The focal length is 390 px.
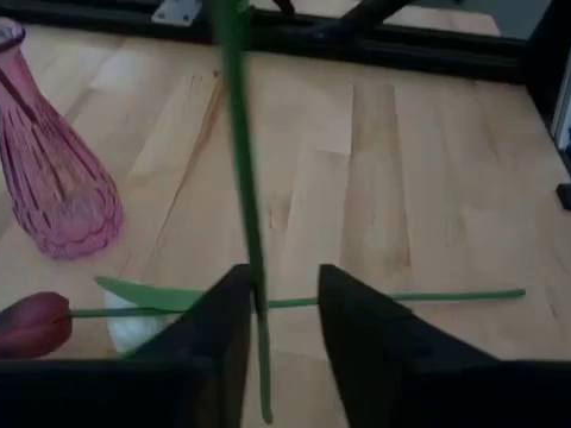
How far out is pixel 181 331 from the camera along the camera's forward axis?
0.065m

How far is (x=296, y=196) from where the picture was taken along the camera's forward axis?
0.318m

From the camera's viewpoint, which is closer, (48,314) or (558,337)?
(48,314)

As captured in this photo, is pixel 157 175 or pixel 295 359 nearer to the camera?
pixel 295 359

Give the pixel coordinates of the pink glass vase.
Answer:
(36, 155)

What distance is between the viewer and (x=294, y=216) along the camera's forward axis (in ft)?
0.999

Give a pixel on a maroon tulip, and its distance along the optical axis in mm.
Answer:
(26, 326), 191 mm

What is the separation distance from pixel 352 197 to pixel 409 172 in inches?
2.51

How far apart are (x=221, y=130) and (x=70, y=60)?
0.222m

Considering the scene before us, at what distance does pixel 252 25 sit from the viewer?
1.568 ft

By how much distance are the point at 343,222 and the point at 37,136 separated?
21.6 cm

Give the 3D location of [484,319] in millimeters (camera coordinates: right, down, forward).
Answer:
(130, 69, 262)

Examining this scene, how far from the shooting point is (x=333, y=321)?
0.092m

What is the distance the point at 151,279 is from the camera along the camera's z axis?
0.257 m

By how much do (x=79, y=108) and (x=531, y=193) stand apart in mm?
428

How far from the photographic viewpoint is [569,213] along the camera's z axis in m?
0.332

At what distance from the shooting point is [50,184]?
22.5 cm

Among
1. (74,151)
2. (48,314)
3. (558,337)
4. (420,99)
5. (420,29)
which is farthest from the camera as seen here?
(420,29)

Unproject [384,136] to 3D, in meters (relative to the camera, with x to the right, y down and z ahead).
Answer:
(0.095, -0.075, 0.381)
